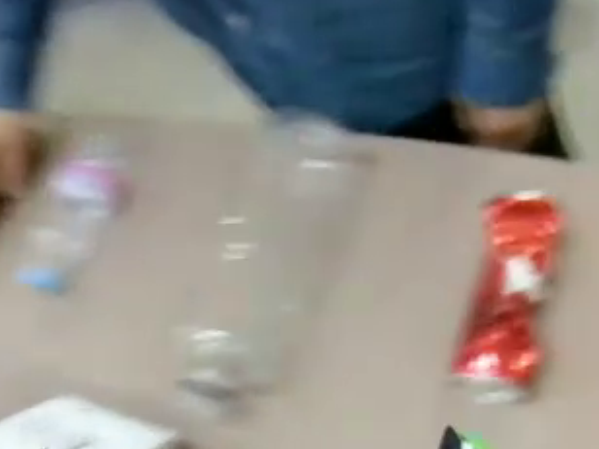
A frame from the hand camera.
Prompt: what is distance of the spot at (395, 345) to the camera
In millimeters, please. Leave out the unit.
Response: 486

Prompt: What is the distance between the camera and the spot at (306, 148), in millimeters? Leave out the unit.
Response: 606

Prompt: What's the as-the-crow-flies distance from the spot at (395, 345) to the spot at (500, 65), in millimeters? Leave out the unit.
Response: 254

